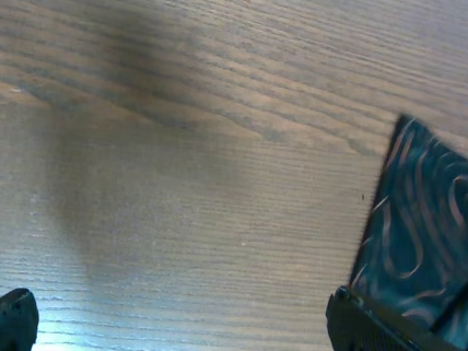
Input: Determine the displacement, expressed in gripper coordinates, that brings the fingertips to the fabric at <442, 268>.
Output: 0.225 metres right / 0.131 metres down / 0.172 metres forward
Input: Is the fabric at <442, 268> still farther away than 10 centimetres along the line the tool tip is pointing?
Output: yes
